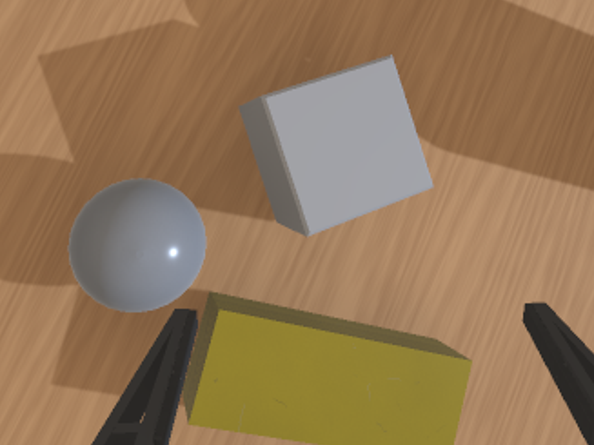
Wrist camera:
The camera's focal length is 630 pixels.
- How far to go forward till I'm level with the block at [324, 380]? Measure in centimetres. Reply in plain English.
- The forward distance from the fingertips along the gripper's axis to the block at [324, 380] is 7 centimeters.
- What's the left-right separation from the fingertips to the ball? Measure in centimetres. Reply in plain English.
- The lateral move that lines the hand up with the ball is 6 centimeters to the left.
- The block at [324, 380] relative to the end effector axis, up/down, as seen from the wrist camera? Measure in centimetres. Reply in plain English.
- In the wrist view, the vertical jog that puts the tool tip in line with the block at [324, 380] is 8 centimeters down.
